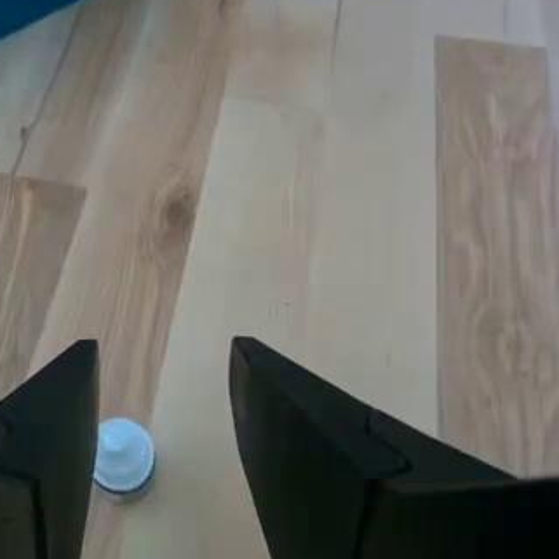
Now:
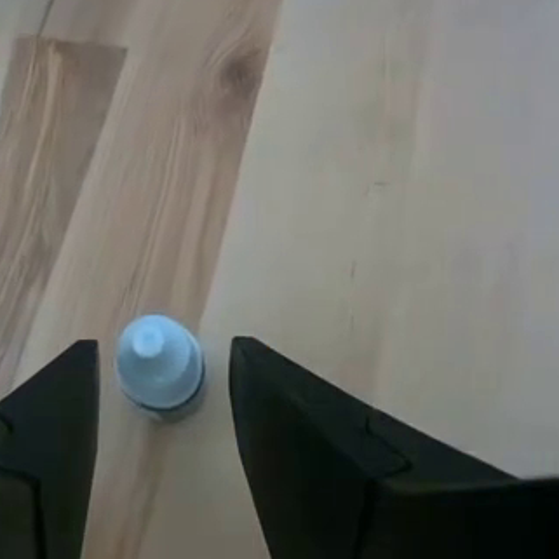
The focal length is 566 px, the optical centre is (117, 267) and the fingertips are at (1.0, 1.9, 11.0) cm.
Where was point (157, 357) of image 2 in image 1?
[120, 450]
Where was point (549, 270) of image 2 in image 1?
[411, 372]
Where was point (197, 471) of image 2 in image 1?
[152, 538]
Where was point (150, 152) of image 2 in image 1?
[107, 276]
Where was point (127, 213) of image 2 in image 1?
[89, 327]
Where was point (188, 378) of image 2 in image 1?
[143, 467]
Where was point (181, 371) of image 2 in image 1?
[138, 461]
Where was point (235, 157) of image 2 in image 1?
[175, 283]
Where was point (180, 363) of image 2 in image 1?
[137, 454]
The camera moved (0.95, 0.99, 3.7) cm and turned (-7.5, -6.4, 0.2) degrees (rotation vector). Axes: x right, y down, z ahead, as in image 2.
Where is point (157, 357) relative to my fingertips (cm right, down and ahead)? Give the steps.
Same point in image 1: (120, 450)
Lens distortion: small
With the camera's turn undone = (120, 450) rotated by (7.5, 6.4, -0.2) degrees = (183, 372)
Shift in x = 183 − 157 = 26 px
Pixels from centre = 183 − 117 = 66 px
Depth = (focal length × move right − pixels from centre × move ahead) / shift = (566 × 0.95 − 66 × 3.7) / 26 = (537.7 − 244.2) / 26 = 293.5 / 26 = 11.3 cm
Right of the camera = (x − centre x) × depth / focal length = (157 − 117) × 11.3 / 566 = 0.8 cm
Down from the camera = (y − centre y) × depth / focal length = (357 − 267) × 11.3 / 566 = 1.8 cm
From the fingertips = (right, down, depth) − fingertips = (0.8, 1.8, 11.3) − (1.0, 1.9, 11.0) = (-0.2, -0.1, 0.3) cm
Between the fingers? yes
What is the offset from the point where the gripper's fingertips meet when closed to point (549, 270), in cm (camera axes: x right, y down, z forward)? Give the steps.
Same point in image 1: (411, 372)
Lens distortion: small
With the camera's turn undone = (411, 372) rotated by (7.5, 6.4, -0.2) degrees = (491, 300)
Shift in x = 491 − 549 = -58 px
Pixels from centre = 491 − 117 = 374 px
Depth = (focal length × move right − pixels from centre × move ahead) / shift = (566 × 0.95 − 374 × 3.7) / (-58) = (537.7 − 1383.8) / (-58) = -846.1 / (-58) = 14.6 cm
Right of the camera = (x − centre x) × depth / focal length = (549 − 117) × 14.6 / 566 = 11.1 cm
Down from the camera = (y − centre y) × depth / focal length = (270 − 267) × 14.6 / 566 = 0.1 cm
From the fingertips = (right, down, depth) − fingertips = (11.1, 0.1, 14.6) − (1.0, 1.9, 11.0) = (10.1, -1.8, 3.6) cm
Between the fingers? no
